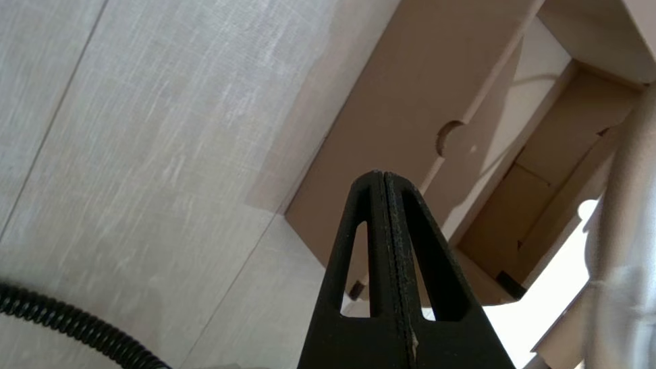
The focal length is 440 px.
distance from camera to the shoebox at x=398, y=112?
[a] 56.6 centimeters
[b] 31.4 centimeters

[b] 31.4 centimeters

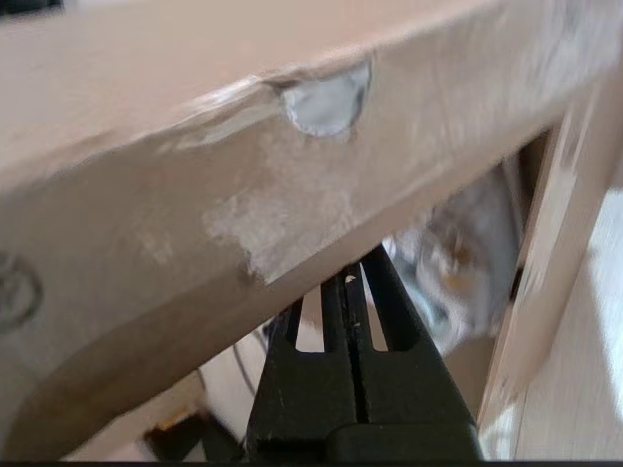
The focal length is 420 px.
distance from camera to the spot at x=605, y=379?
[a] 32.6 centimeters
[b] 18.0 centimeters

[a] 32.6 centimeters

